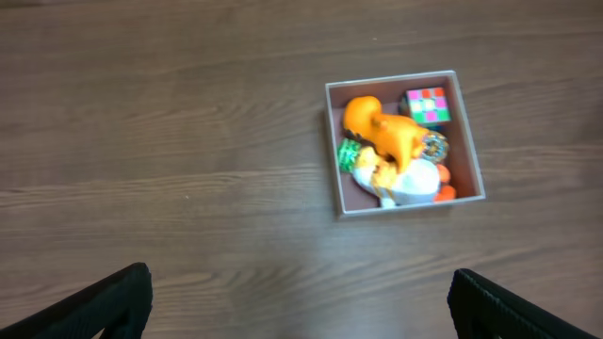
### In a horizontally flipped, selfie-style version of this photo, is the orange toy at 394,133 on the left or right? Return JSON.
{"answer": "left"}

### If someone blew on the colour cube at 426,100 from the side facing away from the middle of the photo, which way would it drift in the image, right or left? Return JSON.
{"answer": "left"}

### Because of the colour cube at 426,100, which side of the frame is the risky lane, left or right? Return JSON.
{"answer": "right"}

